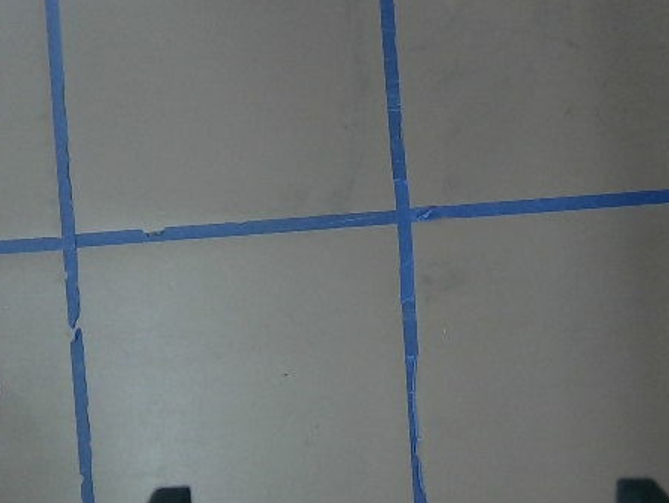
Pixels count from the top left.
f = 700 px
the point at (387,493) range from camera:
51cm
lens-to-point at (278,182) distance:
50cm
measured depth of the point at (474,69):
49cm
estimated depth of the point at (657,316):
50cm
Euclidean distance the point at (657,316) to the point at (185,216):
35cm
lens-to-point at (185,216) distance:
51cm
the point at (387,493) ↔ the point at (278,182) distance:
24cm
